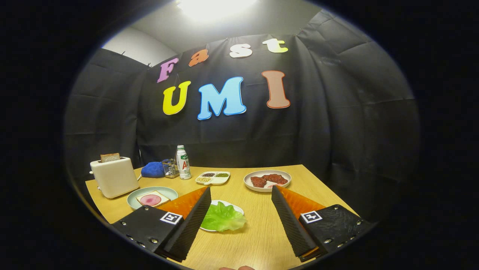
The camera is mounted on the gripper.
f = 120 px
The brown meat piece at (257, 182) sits 473 mm from the camera.
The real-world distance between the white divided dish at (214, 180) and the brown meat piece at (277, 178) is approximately 285 mm.
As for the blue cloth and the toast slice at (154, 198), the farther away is the blue cloth.
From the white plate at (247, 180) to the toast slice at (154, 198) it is 395 mm.
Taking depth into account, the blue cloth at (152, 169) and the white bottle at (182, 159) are 232 mm apart.
